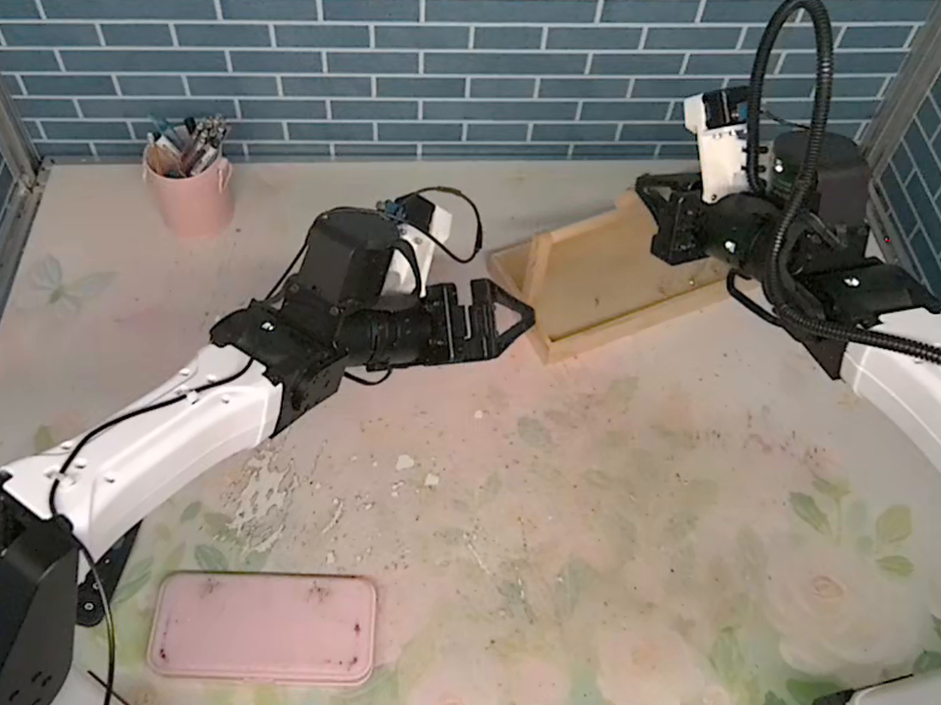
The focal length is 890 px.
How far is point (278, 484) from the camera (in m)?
0.94
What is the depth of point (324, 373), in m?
0.63
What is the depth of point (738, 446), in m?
0.97
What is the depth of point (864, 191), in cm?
62.0
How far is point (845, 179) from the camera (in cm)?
61.2
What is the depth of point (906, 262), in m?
1.19
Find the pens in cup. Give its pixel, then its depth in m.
(172, 152), 1.102 m
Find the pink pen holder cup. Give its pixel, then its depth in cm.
(197, 206), 111.3 cm
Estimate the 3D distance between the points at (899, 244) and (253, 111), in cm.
90.2
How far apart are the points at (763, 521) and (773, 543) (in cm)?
2.3
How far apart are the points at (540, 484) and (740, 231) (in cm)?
37.6
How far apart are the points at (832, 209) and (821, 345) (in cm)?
9.6
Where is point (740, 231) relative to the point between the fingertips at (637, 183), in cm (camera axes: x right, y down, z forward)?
5.1, 4.7, -12.5
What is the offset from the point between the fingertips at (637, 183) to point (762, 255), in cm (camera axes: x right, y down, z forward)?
6.1, 6.5, -14.4
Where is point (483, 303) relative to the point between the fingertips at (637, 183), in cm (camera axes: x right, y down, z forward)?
-15.3, 10.5, -11.8
